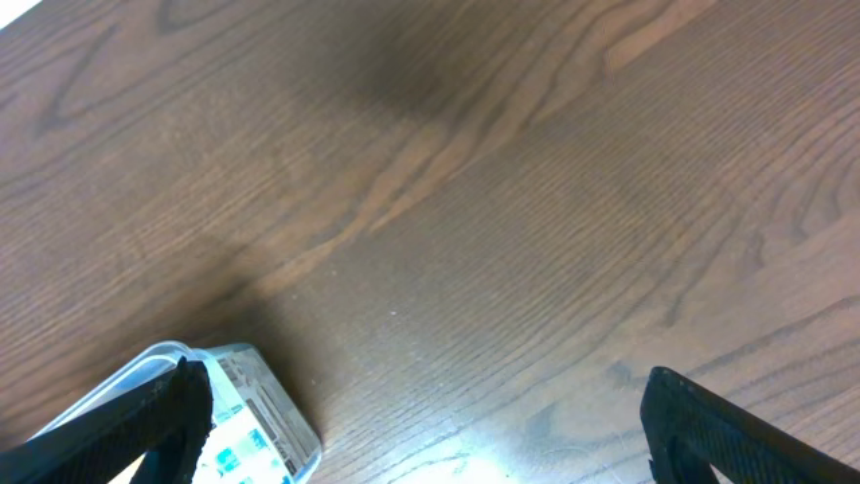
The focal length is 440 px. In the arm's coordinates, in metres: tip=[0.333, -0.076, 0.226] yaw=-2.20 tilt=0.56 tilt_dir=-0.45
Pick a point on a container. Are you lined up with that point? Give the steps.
Container: pixel (261, 449)
Going straight down, the gripper lands at: (462, 324)
Offset right in the image ≈ -0.125 m
Offset up in the image ≈ -0.077 m
Image right, in the arm's axes = (cos(yaw), sin(yaw)) = (cos(-2.20), sin(-2.20)) = (-0.589, -0.808)
Image up, in the arm's axes = (-sin(yaw), cos(yaw)) = (0.808, -0.589)
Move = offset right × image right + offset up × image up = -0.125 × (-0.589, -0.808) + (-0.077) × (0.808, -0.589) = (0.011, 0.146) m
Goal = tip + move = (0.333, -0.076) + (0.011, 0.146) = (0.344, 0.070) m
Length of the move = √(0.011² + 0.146²) = 0.146 m
Lined up (within 0.02 m)? 0.146 ≥ 0.02, so no
